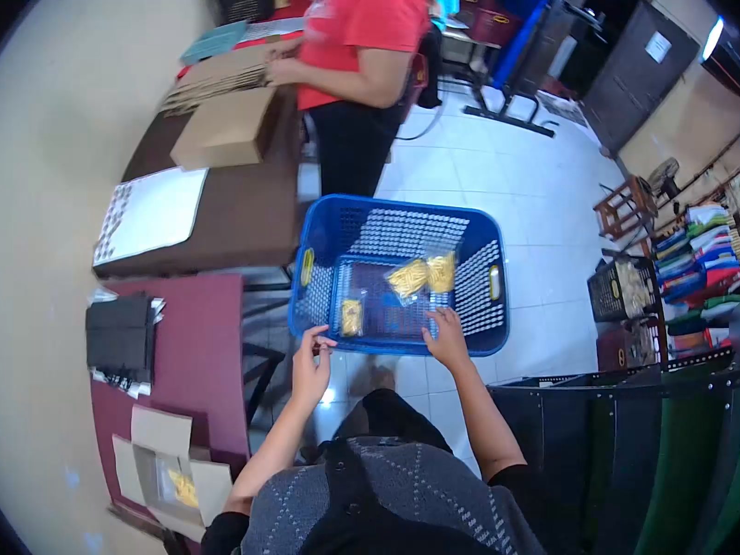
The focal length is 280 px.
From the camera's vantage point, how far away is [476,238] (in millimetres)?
875

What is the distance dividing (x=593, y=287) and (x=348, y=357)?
1714mm

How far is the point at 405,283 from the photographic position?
974 millimetres

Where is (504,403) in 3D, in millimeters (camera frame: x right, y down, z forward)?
(568, 532, 1021)

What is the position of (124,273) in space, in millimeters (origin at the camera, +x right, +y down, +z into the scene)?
(-747, -15, 618)

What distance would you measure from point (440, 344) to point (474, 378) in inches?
3.93

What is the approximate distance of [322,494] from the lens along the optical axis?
0.766 ft

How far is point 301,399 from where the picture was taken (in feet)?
1.393

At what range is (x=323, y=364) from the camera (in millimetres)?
458

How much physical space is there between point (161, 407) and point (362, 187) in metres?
1.066

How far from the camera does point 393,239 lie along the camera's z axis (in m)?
0.966

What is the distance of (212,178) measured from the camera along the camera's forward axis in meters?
0.746

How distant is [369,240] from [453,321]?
1.623 feet

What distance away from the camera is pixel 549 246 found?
179.4 centimetres

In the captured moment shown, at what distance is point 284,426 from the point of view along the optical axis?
0.401 metres

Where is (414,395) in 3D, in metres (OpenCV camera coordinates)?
(0.218, 0.581, 1.297)
